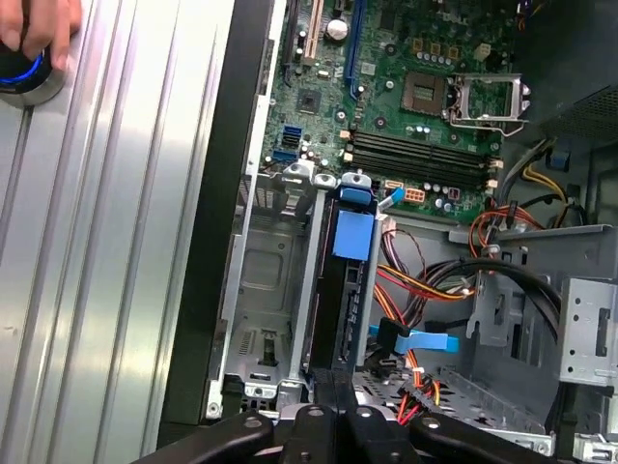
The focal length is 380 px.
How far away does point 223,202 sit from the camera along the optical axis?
0.643 feet

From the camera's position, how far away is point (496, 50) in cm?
38.5

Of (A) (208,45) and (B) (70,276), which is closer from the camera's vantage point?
(B) (70,276)

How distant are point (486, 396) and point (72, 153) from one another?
41.5 centimetres

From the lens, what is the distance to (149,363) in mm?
355

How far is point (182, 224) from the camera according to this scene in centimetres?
36.7

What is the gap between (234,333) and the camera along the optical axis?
1.058 feet

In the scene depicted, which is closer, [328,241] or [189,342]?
[189,342]

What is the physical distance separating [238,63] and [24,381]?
34.3 centimetres

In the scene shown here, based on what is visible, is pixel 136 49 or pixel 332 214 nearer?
pixel 332 214

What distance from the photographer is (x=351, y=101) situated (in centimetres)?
36.9

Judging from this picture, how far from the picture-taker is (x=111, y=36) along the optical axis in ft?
1.20

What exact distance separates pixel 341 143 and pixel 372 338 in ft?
0.60

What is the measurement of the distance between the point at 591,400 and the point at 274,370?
0.648 ft

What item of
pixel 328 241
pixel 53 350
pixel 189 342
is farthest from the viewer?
pixel 53 350

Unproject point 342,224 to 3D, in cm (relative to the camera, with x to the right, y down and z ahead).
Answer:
(1.9, -0.7, 21.8)

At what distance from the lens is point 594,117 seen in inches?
12.57

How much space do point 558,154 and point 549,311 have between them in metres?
0.21

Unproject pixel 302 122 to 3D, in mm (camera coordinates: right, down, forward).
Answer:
(-6, -109, 363)

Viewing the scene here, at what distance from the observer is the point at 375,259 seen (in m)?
0.23

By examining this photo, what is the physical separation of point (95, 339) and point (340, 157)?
0.28m

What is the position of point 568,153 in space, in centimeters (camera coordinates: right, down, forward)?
(27.3, -8.8, 39.8)

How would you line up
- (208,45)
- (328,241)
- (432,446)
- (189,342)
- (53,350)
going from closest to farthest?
(432,446), (189,342), (328,241), (53,350), (208,45)
